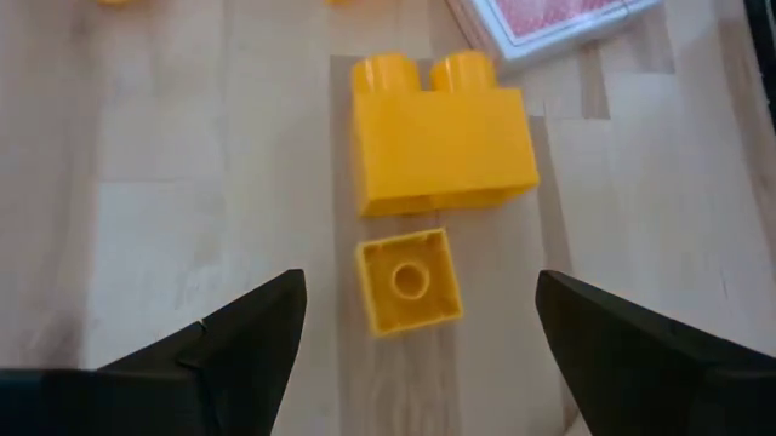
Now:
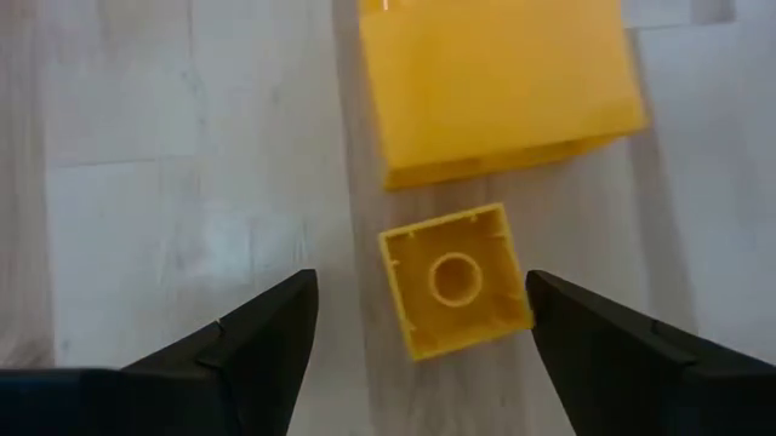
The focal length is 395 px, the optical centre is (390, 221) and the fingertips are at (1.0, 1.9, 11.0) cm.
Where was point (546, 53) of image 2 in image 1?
[476, 131]
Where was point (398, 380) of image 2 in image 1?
[361, 356]
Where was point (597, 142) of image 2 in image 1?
[510, 193]
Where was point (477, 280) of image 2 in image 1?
[425, 282]
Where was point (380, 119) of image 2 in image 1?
[363, 164]
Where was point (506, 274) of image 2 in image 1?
[446, 279]
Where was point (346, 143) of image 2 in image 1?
[333, 181]
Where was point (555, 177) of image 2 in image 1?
[487, 218]
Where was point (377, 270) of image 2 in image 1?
[352, 275]
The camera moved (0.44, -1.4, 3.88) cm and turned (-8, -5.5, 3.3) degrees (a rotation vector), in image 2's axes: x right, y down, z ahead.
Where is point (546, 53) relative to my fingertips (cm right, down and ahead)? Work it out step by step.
In image 1: (476, 131)
Lens distortion: small
Corrected for the turn = (476, 131) rotated by (8, 5.5, -3.3) degrees = (514, 61)
Disparity in x = 514 - 546 = -32 px
Pixels from centre = 514 - 390 = 124 px
Depth = (focal length * move right - pixels from centre * move ahead) / disparity = (395 * 0.44 - 124 * 3.88) / (-32) = (173.8 - 481.12) / (-32) = -307.32 / (-32) = 9.6 cm
Right of the camera = (x - centre x) * depth / focal length = (546 - 390) * 9.6 / 395 = 3.8 cm
Down from the camera = (y - centre y) * depth / focal length = (53 - 221) * 9.6 / 395 = -4.1 cm
From the fingertips = (right, down, depth) - fingertips = (3.8, -4.1, 9.6) - (1.0, 1.9, 11.0) = (2.8, -6.0, -1.4) cm
If I closed now, would that point be between the fingertips? no
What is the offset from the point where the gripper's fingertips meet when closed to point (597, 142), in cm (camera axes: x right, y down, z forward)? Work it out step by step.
In image 1: (510, 193)
Lens distortion: small
Corrected for the turn = (510, 193) rotated by (8, 5.5, -3.3) degrees = (552, 126)
Disparity in x = 552 - 597 = -45 px
Pixels from centre = 552 - 390 = 162 px
Depth = (focal length * move right - pixels from centre * move ahead) / disparity = (395 * 0.44 - 162 * 3.88) / (-45) = (173.8 - 628.56) / (-45) = -454.76 / (-45) = 10.1 cm
Right of the camera = (x - centre x) * depth / focal length = (597 - 390) * 10.1 / 395 = 5.3 cm
Down from the camera = (y - centre y) * depth / focal length = (142 - 221) * 10.1 / 395 = -2.0 cm
From the fingertips = (right, down, depth) - fingertips = (5.3, -2.0, 10.1) - (1.0, 1.9, 11.0) = (4.3, -3.9, -0.9) cm
If I closed now, would that point be between the fingertips? no
